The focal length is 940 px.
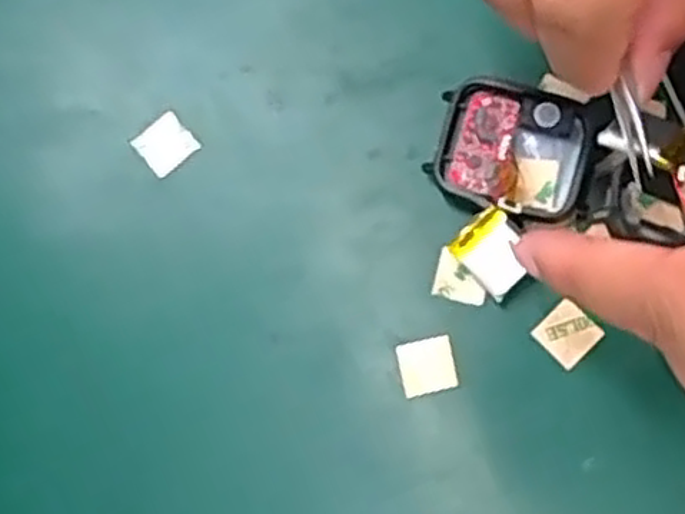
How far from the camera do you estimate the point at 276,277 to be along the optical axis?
0.933 feet

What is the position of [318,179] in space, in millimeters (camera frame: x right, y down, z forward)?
(-6, -23, 289)

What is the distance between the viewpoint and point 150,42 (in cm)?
31.1

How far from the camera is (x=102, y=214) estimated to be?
11.73 inches

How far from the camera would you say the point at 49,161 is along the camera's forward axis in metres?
0.306

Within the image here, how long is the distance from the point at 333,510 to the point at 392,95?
12.4cm

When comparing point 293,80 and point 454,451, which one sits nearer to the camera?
point 454,451

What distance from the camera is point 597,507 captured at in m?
0.252

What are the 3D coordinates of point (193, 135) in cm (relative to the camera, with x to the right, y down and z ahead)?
(-4.3, -3.6, 30.0)

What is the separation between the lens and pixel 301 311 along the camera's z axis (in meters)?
0.281

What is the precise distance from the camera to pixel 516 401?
0.263m

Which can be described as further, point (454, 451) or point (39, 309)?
point (39, 309)

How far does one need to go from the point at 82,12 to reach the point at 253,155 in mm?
74

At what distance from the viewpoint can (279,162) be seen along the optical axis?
29.2 centimetres

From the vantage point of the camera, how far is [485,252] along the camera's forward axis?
26.4cm

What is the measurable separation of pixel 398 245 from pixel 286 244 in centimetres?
3.3

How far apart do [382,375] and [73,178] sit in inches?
4.38

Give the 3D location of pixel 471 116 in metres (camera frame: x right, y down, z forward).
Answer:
(0.039, -0.041, 0.276)

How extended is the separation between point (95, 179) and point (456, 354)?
121mm

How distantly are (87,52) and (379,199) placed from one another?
103 mm
